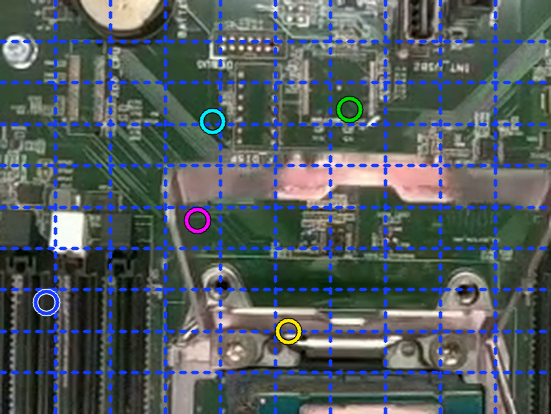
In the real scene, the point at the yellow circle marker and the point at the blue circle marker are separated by 5.5 cm, point to point.
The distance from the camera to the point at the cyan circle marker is 17.5 cm.
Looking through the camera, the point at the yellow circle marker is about 16.7 cm away.
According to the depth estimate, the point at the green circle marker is 17.3 cm from the camera.
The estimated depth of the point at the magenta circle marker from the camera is 17.4 cm.
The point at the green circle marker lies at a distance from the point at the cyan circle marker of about 3.2 cm.
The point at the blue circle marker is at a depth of 17.3 cm.
